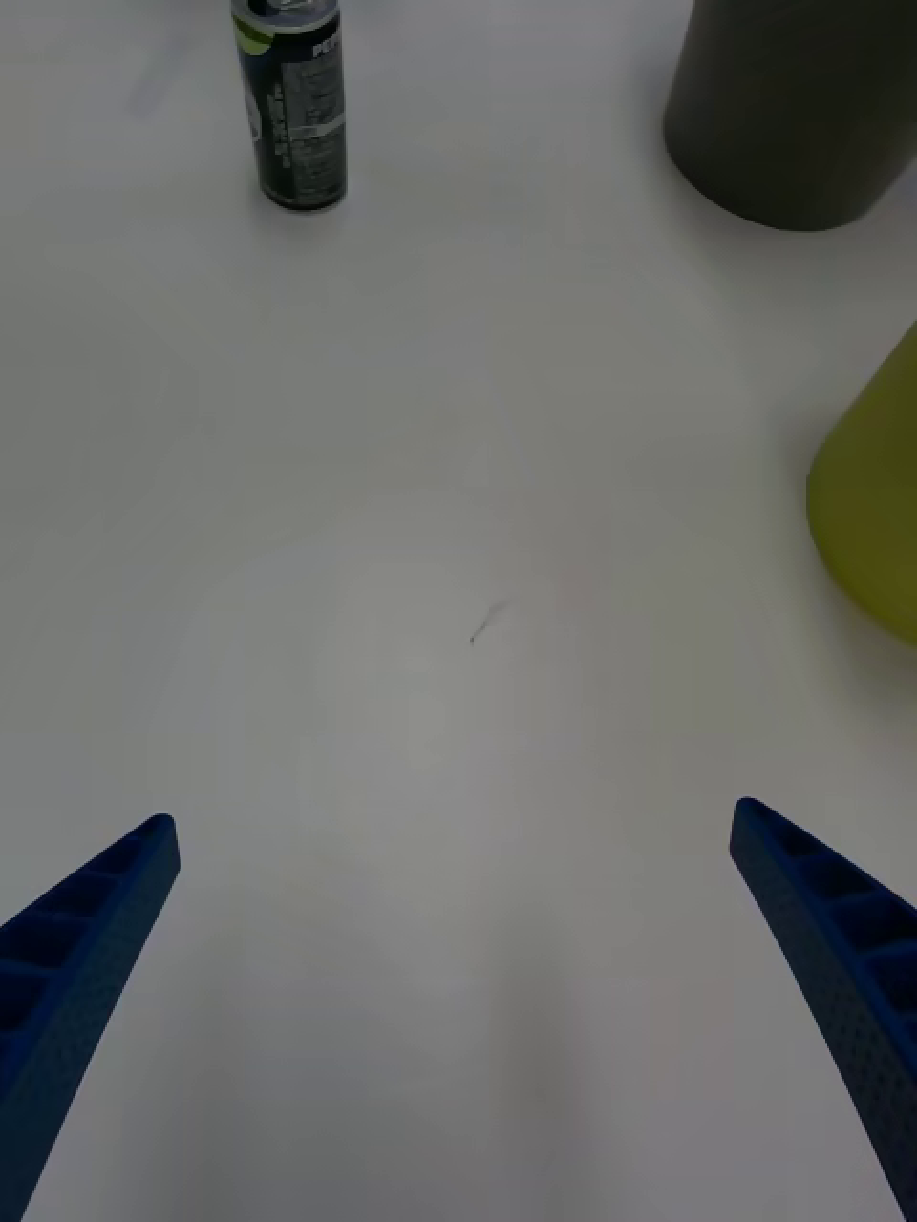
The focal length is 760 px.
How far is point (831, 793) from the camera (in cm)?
33.9
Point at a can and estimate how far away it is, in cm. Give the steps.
Position in the image: (293, 98)
Edges: (248, 107), (345, 102)
Span in pixels = √((345 - 248)² + (107 - 102)²) = 97 px
Physical span ≈ 4.9 cm
Depth = focal length × physical span / span in pixels = 760 × 4.9 / 97 = 38.4 cm
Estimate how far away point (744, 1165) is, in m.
0.279
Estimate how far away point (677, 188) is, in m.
0.484
